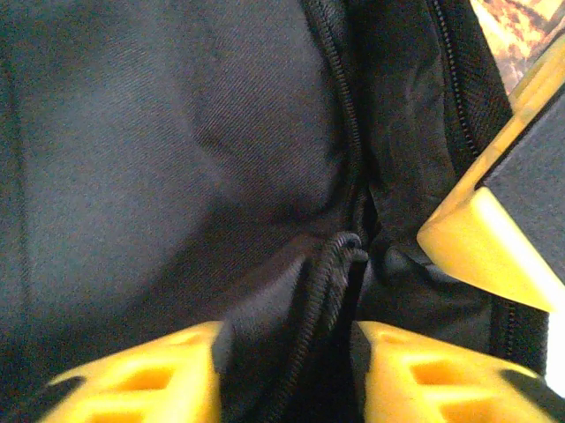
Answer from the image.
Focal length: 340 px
> How far into the scene is pixel (56, 46), counting from the camera (m)? Just the number.
0.129
> Check whether the distance from the camera to pixel (136, 379) is below 0.06 m. Return a boolean.
False
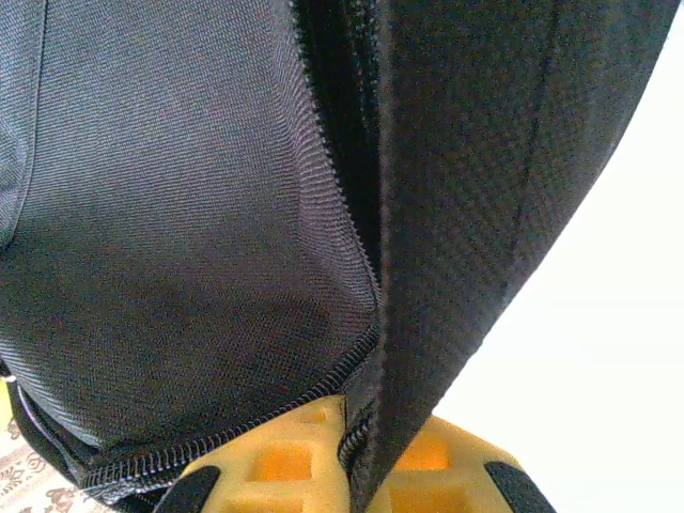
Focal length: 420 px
> How far into the scene is pixel (640, 419), counting from the camera (m)? Just the number.
0.184
> Check whether the distance from the camera to pixel (625, 444) is below 0.11 m. Return a boolean.
False
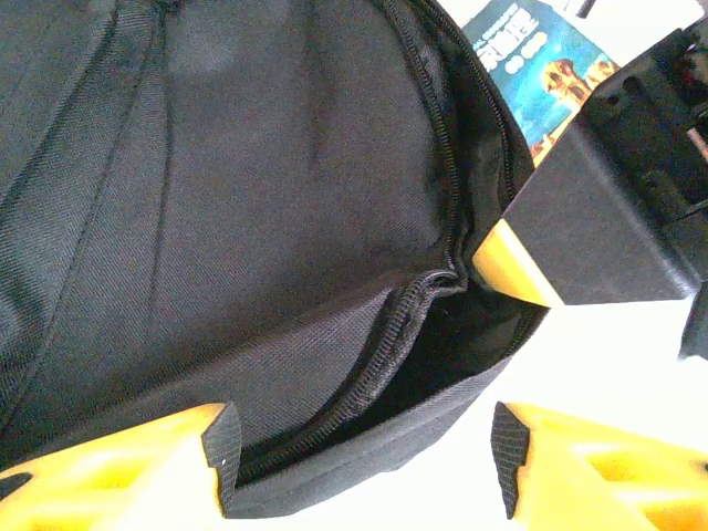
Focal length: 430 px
> How far into the scene is pixel (61, 164), counting from the camera (m)? Just the number.
0.198
> Check whether the distance from the camera to pixel (487, 424) is below 0.7 m. Return a boolean.
True
